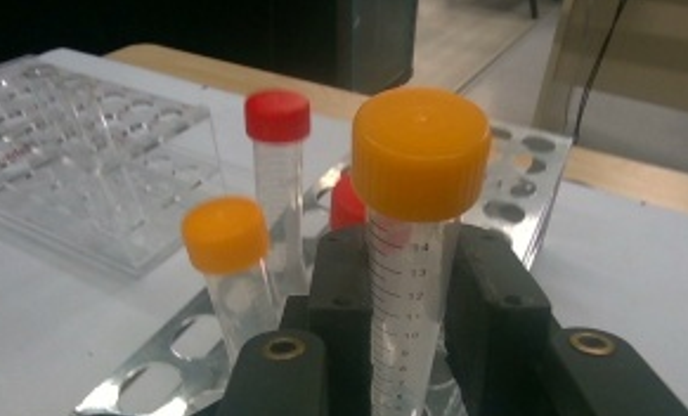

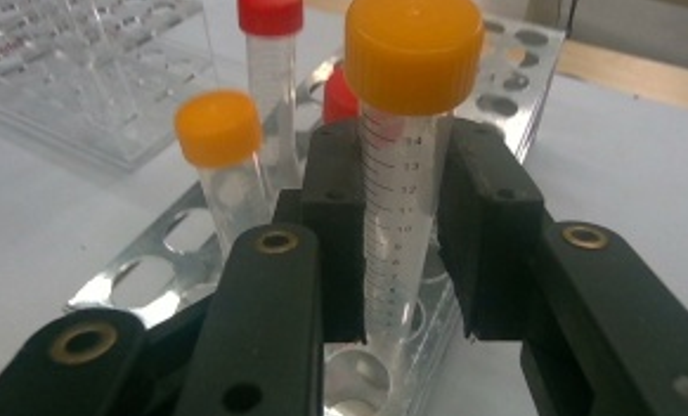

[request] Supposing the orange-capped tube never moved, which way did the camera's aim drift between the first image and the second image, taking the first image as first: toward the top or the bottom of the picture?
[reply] the bottom
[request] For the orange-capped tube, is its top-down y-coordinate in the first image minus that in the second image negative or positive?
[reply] positive
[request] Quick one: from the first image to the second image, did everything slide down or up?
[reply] up
